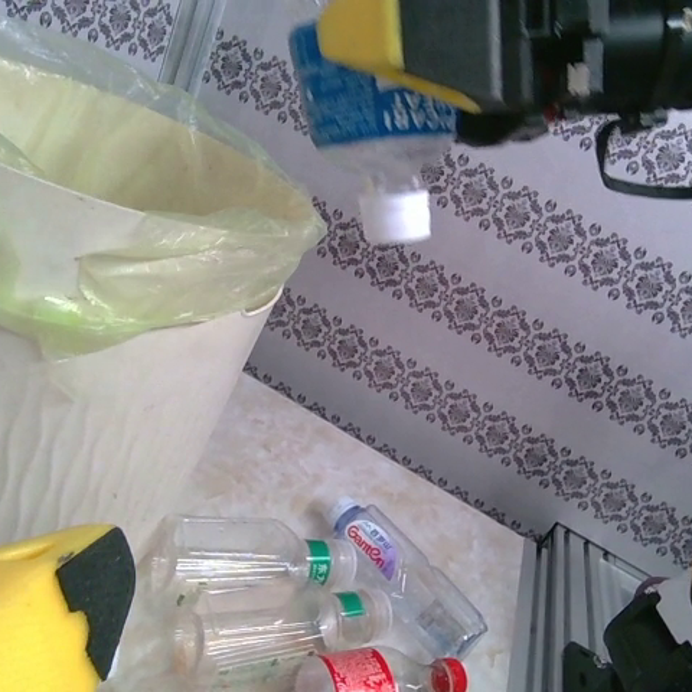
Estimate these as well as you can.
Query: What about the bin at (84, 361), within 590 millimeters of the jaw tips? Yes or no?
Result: Yes
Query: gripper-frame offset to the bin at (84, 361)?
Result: 169 millimeters left, 60 millimeters down and 188 millimeters forward
